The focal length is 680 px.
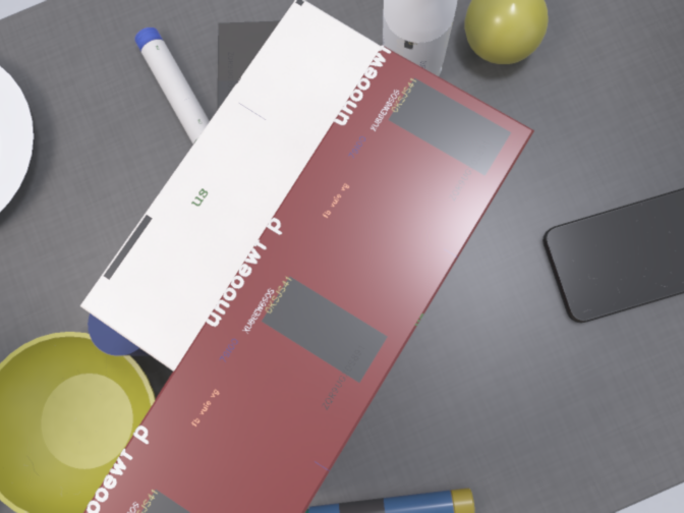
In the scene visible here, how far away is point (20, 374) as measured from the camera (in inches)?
18.16

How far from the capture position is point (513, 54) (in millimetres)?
462

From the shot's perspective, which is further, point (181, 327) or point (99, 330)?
point (99, 330)

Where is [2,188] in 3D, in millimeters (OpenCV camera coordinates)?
(-244, -49, 488)

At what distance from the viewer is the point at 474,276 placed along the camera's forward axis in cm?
47.8

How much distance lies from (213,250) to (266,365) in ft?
0.289

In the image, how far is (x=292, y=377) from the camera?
199 mm

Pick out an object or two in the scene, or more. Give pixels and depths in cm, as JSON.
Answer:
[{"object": "marker", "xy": [172, 82], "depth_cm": 49.0}, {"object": "phone", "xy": [656, 248], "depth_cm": 46.6}, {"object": "box", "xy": [321, 301], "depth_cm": 20.1}, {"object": "bowl", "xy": [57, 421], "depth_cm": 47.3}]

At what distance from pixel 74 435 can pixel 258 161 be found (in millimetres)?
294

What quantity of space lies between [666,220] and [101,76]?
0.423m

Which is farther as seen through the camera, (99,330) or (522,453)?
(522,453)

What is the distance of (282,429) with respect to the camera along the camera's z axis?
0.645ft

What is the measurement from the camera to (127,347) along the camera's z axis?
0.398 m

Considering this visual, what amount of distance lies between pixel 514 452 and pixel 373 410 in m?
0.100

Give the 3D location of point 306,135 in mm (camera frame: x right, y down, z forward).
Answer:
(-14, -50, 280)

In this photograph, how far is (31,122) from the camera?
0.488 metres

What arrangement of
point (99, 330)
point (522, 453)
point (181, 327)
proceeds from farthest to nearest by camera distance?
point (522, 453) → point (99, 330) → point (181, 327)

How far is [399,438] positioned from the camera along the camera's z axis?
465 millimetres
